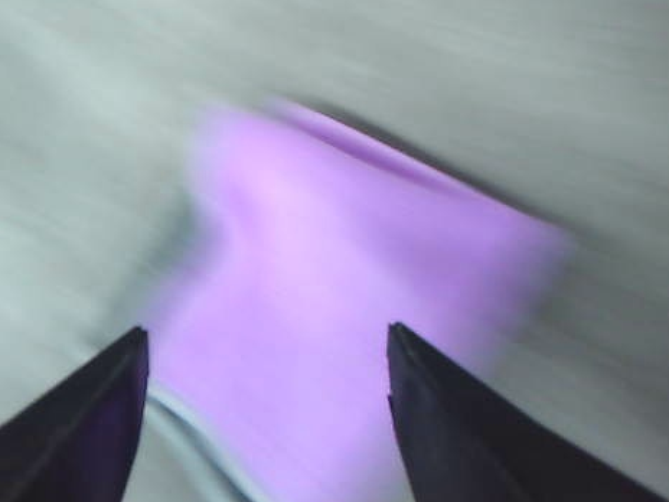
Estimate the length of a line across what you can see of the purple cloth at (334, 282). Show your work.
Actual span ≈ 12.3 cm
Opposite edges: (237, 480), (399, 152)
Apparent span = √((399 − 237)² + (480 − 152)²) = 366 px
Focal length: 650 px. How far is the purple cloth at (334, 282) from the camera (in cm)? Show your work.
Depth = focal length × actual span / apparent span = 650 × 12.3 / 366 = 21.8 cm
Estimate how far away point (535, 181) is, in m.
0.212
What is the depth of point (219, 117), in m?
0.283
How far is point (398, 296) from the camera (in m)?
0.194
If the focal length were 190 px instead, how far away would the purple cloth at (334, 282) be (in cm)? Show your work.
Depth = focal length × actual span / apparent span = 190 × 12.3 / 366 = 6.4 cm
